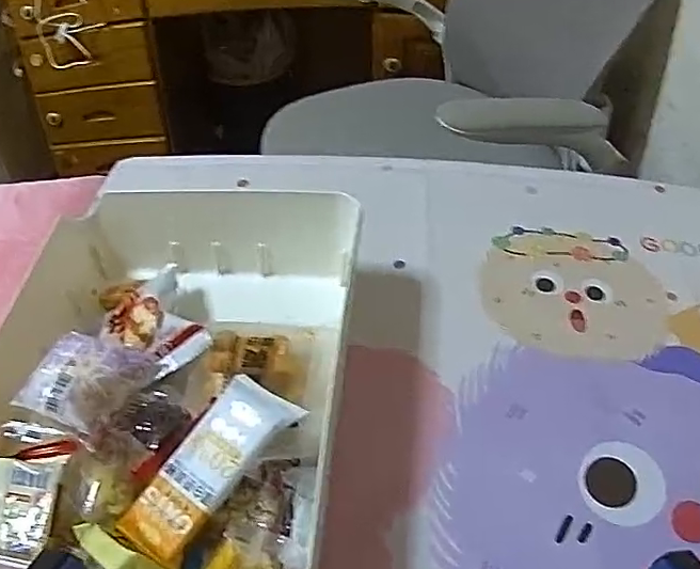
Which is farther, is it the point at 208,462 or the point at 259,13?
the point at 259,13

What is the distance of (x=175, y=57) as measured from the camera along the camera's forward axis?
1.529m

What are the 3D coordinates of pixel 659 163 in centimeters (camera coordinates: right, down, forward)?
(40.2, -16.8, 78.8)

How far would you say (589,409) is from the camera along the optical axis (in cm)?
46.3

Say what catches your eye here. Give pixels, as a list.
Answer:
- white bin [324, 394]

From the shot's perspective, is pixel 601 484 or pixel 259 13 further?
pixel 259 13

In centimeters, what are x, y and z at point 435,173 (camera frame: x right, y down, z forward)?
(8.9, -11.7, 68.0)

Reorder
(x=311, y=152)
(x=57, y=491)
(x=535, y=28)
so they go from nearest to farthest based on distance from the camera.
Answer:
(x=57, y=491), (x=535, y=28), (x=311, y=152)

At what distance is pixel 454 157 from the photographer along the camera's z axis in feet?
3.435

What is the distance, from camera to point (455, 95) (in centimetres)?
119.0

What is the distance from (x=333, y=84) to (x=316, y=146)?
82.2 cm

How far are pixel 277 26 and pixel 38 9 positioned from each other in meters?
0.640

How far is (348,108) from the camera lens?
1.162m

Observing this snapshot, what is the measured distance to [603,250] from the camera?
1.944 feet

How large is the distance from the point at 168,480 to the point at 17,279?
1.719 ft

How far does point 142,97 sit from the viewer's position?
1466 millimetres

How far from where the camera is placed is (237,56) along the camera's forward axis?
1.710 metres

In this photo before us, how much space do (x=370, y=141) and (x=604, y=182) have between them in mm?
491
